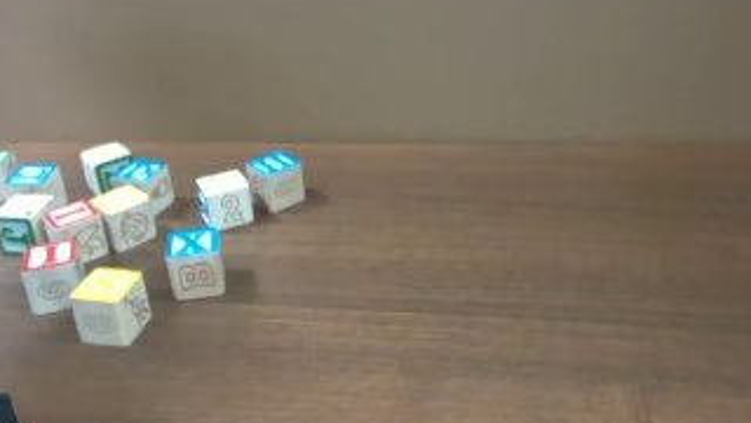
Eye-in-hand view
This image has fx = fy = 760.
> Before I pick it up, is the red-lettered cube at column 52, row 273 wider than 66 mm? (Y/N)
N
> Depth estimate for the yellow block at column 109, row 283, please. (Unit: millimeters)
410 mm
